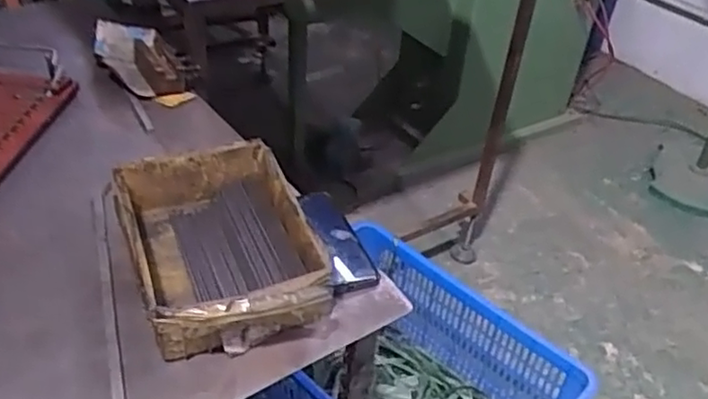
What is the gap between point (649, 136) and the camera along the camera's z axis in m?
2.39

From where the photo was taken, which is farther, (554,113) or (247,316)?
(554,113)

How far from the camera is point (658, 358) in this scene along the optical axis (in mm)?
1625

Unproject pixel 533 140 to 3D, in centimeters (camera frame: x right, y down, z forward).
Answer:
(63.7, -20.9, 235.6)

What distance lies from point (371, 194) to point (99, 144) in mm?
1384

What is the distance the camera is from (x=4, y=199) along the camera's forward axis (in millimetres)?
807

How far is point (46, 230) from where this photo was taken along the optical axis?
0.77 meters

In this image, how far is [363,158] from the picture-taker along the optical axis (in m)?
2.23

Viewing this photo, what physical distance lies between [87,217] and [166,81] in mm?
312

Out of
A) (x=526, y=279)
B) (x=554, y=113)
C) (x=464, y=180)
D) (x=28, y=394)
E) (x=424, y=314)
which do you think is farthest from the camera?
(x=554, y=113)

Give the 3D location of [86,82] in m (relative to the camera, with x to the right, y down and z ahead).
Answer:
(-0.433, -0.190, 1.074)

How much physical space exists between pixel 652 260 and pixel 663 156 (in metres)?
0.54

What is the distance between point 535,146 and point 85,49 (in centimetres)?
162.3

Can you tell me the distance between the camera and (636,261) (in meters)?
1.91

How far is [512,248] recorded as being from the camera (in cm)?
190.5

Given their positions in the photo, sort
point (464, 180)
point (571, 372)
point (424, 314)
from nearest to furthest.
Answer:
point (571, 372), point (424, 314), point (464, 180)

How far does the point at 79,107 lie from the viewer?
1.01 meters

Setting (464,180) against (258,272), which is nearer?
(258,272)

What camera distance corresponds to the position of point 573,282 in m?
1.80

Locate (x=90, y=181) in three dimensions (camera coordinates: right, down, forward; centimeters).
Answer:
(-33.7, -2.2, 84.7)

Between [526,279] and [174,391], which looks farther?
[526,279]

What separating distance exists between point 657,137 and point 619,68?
373 mm

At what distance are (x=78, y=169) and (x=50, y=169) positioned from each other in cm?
3.6
